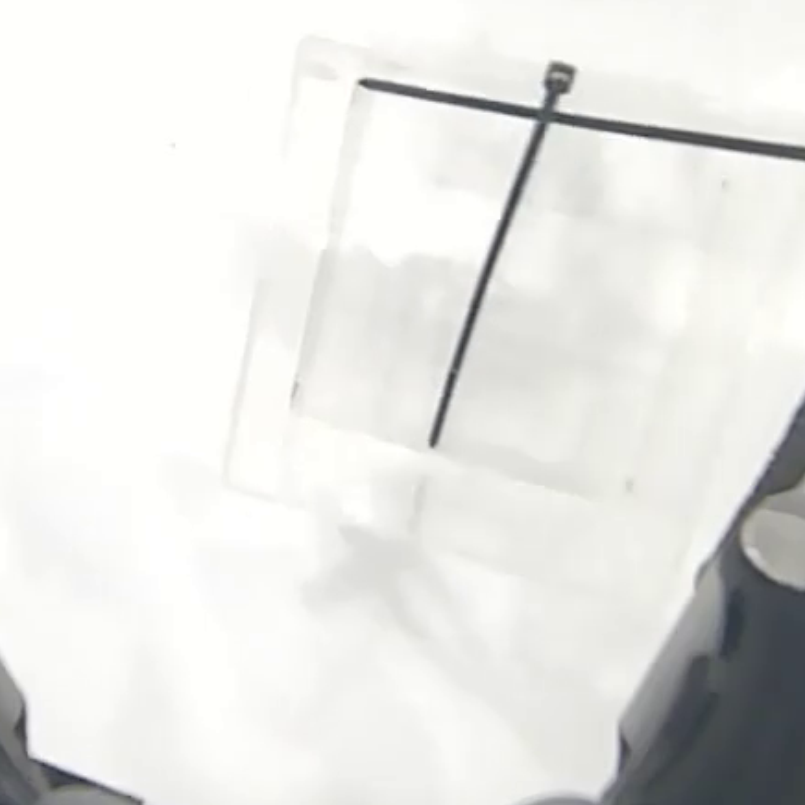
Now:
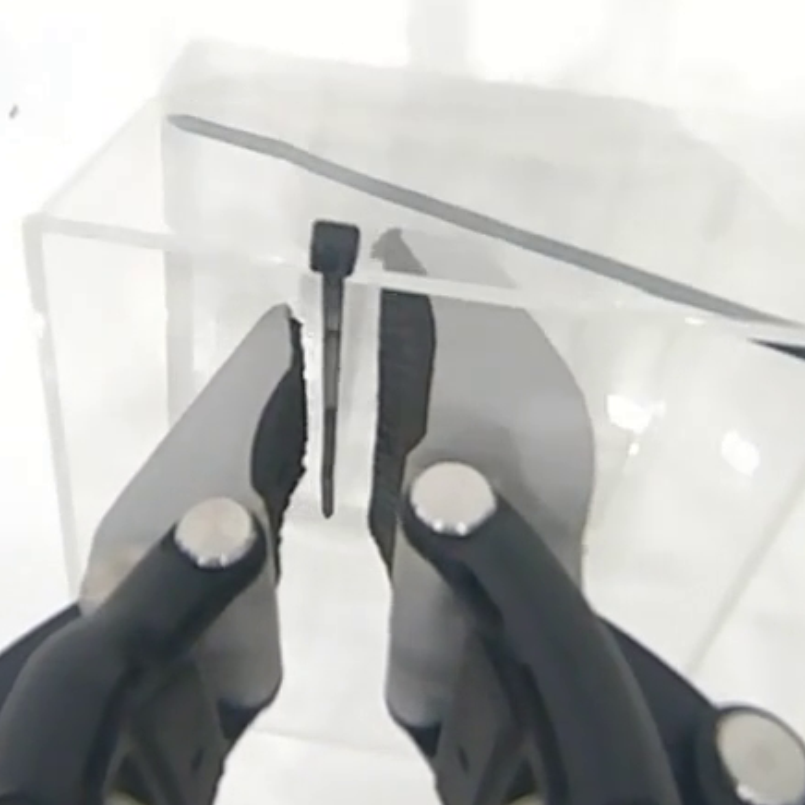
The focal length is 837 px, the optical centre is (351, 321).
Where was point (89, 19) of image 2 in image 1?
[334, 13]
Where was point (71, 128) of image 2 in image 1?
[301, 83]
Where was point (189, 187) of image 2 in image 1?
[371, 129]
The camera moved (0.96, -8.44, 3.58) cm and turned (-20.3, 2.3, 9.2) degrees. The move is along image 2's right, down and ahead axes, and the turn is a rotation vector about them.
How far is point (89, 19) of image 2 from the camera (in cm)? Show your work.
Match in image 1: (334, 13)
Lens distortion: small
Without the rotation = (334, 13) rotated by (20.3, -2.3, -9.2) degrees = (204, -382)
Parallax in y = -382 − 19 = -401 px
Pixels from centre = -382 − 321 = -703 px
Depth = (focal length × move down − pixels from centre × move ahead) / parallax = (837 × (-8.44) − (-703) × 3.58) / (-401) = (-7064.28 − (-2516.74)) / (-401) = -4547.54 / (-401) = 11.3 cm
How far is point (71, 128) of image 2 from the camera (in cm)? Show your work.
Match in image 1: (301, 83)
Lens distortion: small
Without the rotation = (301, 83) rotated by (20.3, -2.3, -9.2) degrees = (182, -274)
Parallax in y = -274 − 128 = -402 px
Pixels from centre = -274 − 321 = -595 px
Depth = (focal length × move down − pixels from centre × move ahead) / parallax = (837 × (-8.44) − (-595) × 3.58) / (-402) = (-7064.28 − (-2130.1)) / (-402) = -4934.18 / (-402) = 12.3 cm
